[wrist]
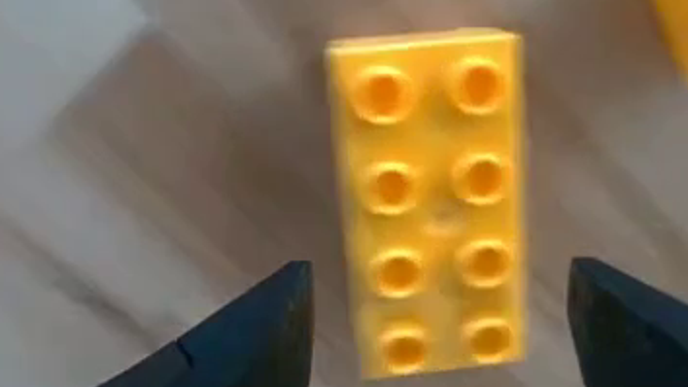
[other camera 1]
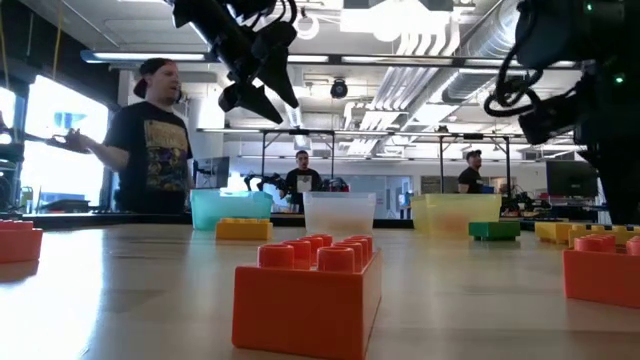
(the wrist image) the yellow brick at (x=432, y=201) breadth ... 0.031 m
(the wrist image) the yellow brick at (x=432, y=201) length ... 0.060 m
